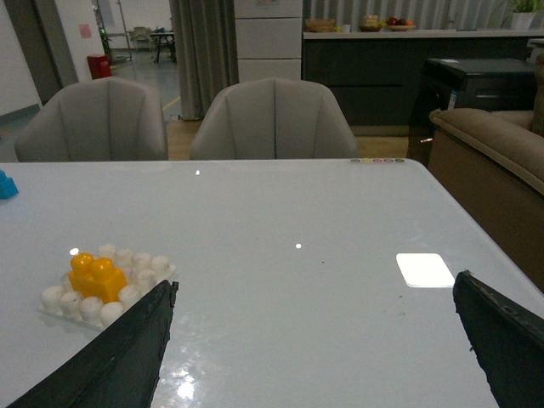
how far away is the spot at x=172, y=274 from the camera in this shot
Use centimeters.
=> I'd estimate 50.4 centimeters.
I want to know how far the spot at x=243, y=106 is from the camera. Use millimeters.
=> Estimated at 972 millimeters.
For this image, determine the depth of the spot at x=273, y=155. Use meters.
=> Looks like 0.999 meters.
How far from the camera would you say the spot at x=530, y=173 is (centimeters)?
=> It's roughly 101.2 centimeters from the lens.
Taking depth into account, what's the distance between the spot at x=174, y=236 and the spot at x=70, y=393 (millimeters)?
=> Just about 552 millimeters.
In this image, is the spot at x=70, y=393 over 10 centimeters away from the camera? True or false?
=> False.
